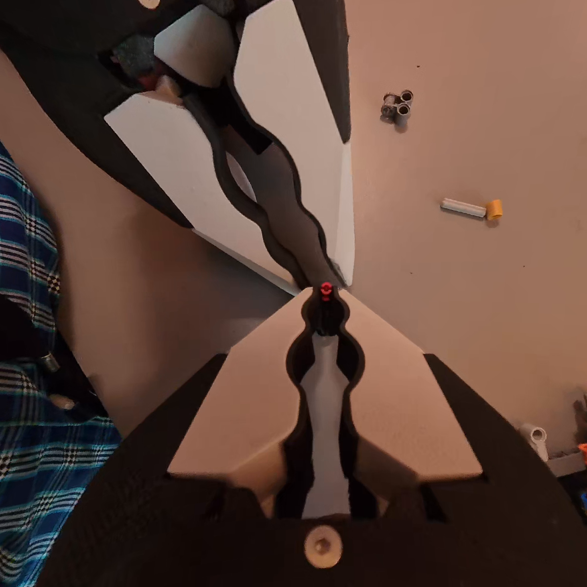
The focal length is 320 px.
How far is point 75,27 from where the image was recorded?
0.098 meters

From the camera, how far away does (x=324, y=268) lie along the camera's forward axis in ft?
0.555

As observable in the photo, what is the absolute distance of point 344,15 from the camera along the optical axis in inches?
3.89

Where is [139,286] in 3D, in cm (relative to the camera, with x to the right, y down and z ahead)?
(-7.6, -0.2, 17.6)

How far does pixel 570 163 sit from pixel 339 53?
0.505 ft

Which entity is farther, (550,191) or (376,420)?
(550,191)

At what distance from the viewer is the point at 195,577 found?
4.4cm

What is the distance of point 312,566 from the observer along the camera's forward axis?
0.143ft

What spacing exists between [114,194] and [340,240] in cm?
12.6

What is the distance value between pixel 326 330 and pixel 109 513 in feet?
0.328

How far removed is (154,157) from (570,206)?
0.201 metres

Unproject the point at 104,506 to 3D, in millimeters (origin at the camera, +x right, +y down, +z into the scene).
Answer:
(-33, 39, 58)

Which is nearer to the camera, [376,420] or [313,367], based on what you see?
[376,420]

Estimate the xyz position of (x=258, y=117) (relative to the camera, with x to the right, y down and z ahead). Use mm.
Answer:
(-10, -55, 111)

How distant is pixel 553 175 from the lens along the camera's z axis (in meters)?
0.169

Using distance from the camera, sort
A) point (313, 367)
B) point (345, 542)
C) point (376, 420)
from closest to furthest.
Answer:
point (345, 542)
point (376, 420)
point (313, 367)

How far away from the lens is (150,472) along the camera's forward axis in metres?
0.064

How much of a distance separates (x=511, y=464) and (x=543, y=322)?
12.9 centimetres

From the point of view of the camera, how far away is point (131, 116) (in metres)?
0.112

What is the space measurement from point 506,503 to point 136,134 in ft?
0.457

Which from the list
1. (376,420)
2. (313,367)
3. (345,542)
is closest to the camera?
(345,542)

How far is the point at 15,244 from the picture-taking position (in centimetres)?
15.1
